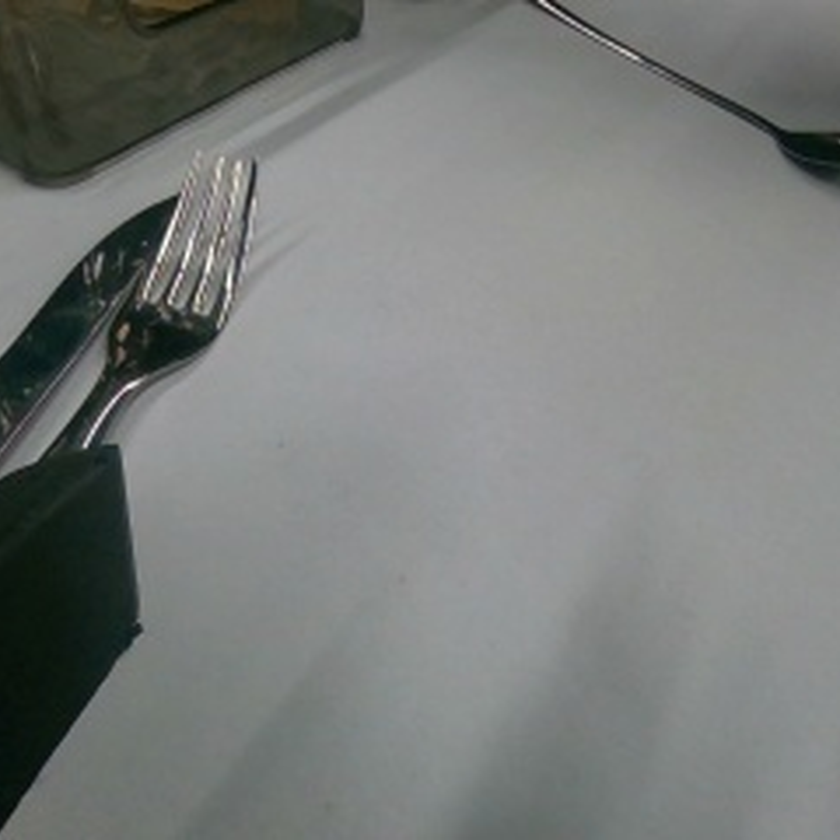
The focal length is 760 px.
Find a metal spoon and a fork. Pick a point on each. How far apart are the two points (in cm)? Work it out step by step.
Metal spoon: pixel (831, 148), depth ≈ 26.8 cm
Fork: pixel (176, 313), depth ≈ 18.1 cm
Gap across the image ≈ 21.5 cm
Depth gap = 26.8 - 18.1 = 8.7 cm
Straight-line distance = √(gap across the image² + depth gap²) = √(21.5² + 8.7²) = 23.2 cm
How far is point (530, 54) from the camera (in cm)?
30.4
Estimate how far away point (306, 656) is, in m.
0.135
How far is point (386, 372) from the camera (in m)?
0.181
